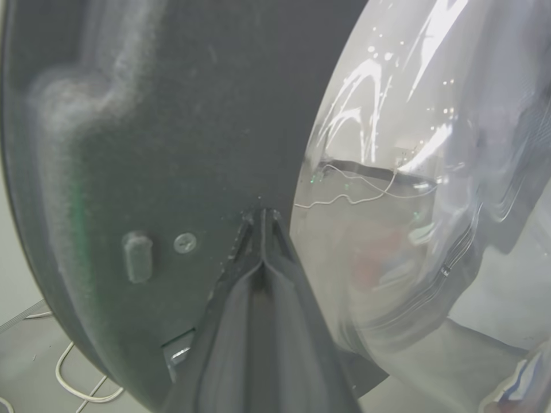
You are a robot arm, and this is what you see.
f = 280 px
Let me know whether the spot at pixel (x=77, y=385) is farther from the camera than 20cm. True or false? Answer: true
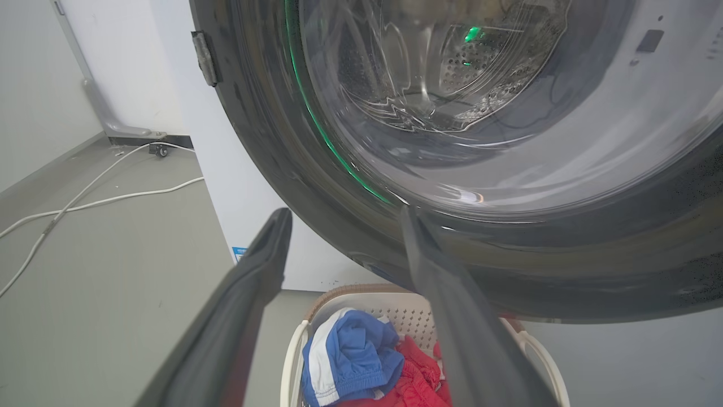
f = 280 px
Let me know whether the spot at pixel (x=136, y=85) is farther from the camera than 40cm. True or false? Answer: true
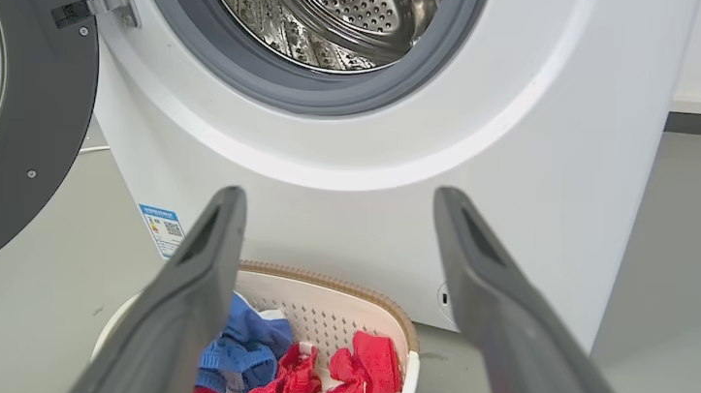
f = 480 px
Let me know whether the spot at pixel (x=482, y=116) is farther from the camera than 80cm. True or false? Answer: false
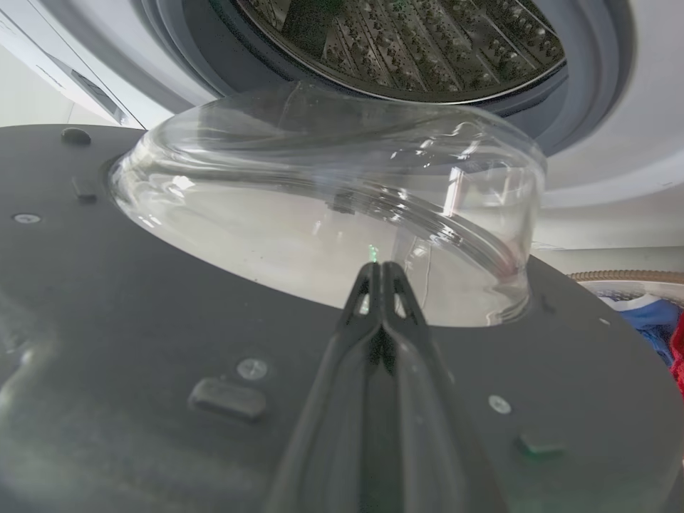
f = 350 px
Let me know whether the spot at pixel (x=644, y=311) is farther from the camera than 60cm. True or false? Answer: false
